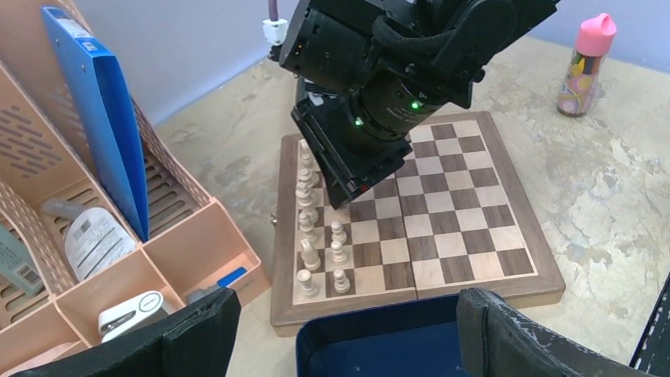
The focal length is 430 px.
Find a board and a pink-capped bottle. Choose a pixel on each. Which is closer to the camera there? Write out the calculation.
Board: pixel (466, 221), depth: about 46.9 cm
Pink-capped bottle: pixel (584, 67), depth: about 55.3 cm
Comparison: 46.9 < 55.3
Answer: board
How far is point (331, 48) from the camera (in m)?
0.27
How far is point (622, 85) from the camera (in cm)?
64.8
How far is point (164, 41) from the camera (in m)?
0.66
